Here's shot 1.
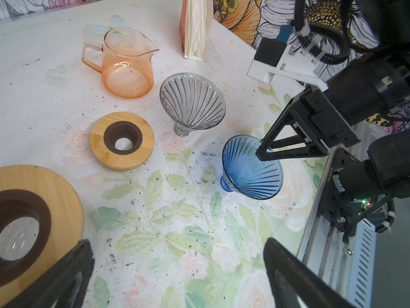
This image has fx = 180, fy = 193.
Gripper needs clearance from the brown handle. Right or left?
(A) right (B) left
A

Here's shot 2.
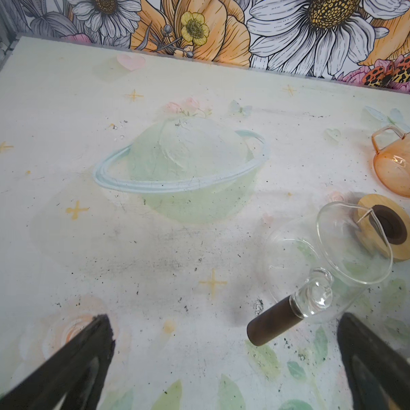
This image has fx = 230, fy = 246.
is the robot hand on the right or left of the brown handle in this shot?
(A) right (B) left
B

